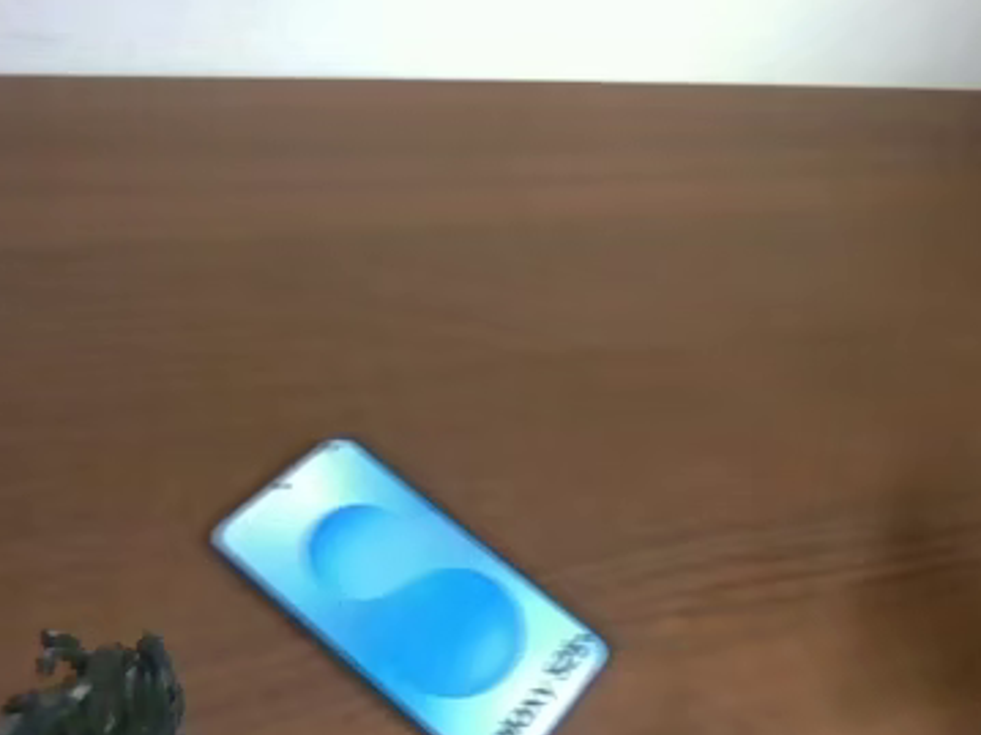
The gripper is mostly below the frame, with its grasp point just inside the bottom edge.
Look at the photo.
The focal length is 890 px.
Aligning the TCP with the phone seen at <482, 659> requires a shift to the left.
From the viewpoint of this photo, the phone seen at <482, 659> is 35.7 cm away.
